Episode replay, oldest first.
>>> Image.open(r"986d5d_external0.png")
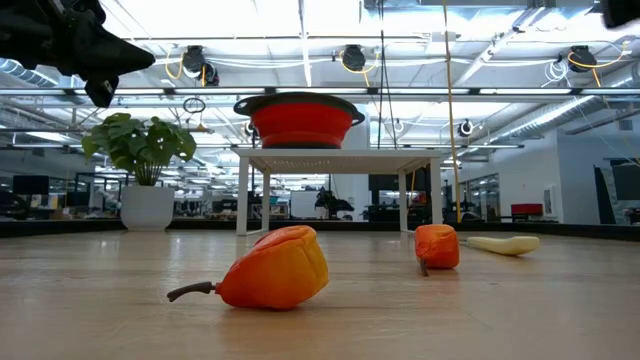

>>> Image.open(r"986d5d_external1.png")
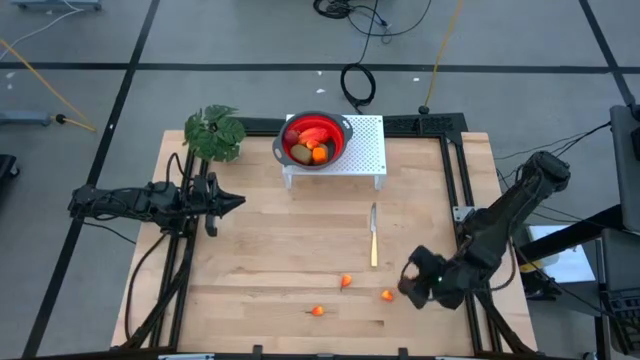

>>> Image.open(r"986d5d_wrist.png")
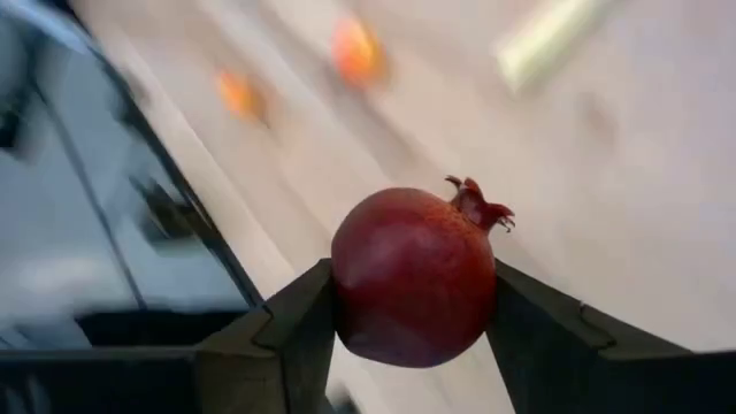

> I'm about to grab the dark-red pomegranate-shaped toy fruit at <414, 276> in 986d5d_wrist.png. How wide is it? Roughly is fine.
4 cm.
